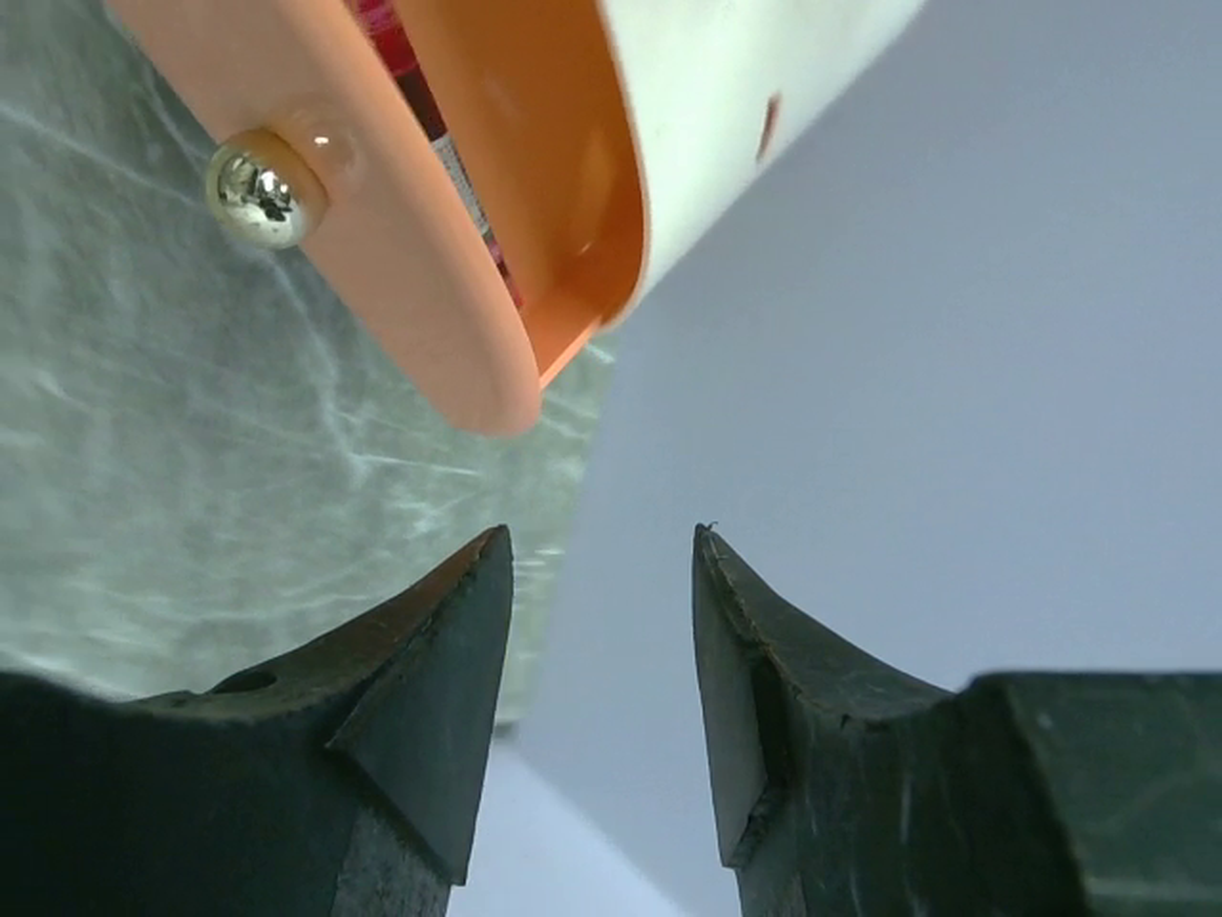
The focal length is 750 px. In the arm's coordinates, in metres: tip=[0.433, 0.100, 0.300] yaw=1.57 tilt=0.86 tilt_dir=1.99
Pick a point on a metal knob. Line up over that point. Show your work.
Metal knob: at (264, 195)
Where the gripper would land: (128, 253)
Gap right in the image ≈ -0.020 m (measured parallel to the ground, though from here the point appears right of the landing spot)
Gap up in the image ≈ 0.061 m
Image right, in the arm's axes = (cos(yaw), sin(yaw)) = (cos(1.57), sin(1.57)) = (0.001, 1.000)
Image up, in the arm's axes = (-sin(yaw), cos(yaw)) = (-1.000, 0.001)
Move = gap right × image right + gap up × image up = -0.020 × (0.001, 1.000) + 0.061 × (-1.000, 0.001) = (-0.061, -0.020) m
New position = tip + move = (0.433, 0.100) + (-0.061, -0.020) = (0.372, 0.080) m
Length of the move = √((-0.061)² + (-0.020)²) = 0.064 m
Already lined up (within 0.02 m)? 0.064 ≥ 0.02, so no
